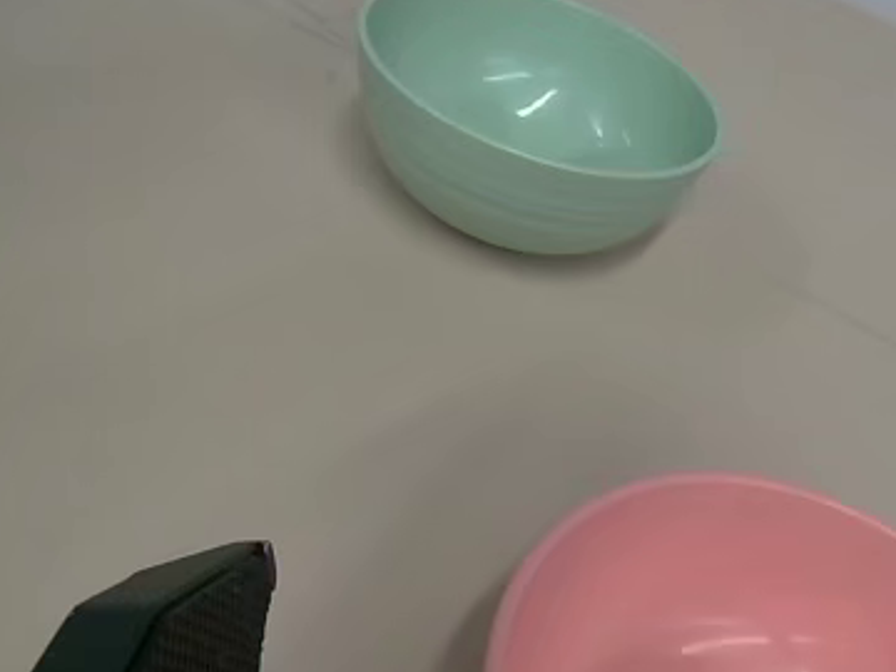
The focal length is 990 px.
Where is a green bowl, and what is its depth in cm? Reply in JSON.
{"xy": [536, 123], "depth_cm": 37.0}
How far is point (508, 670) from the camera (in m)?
0.191
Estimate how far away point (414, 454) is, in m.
0.270
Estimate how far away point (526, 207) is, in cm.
30.6
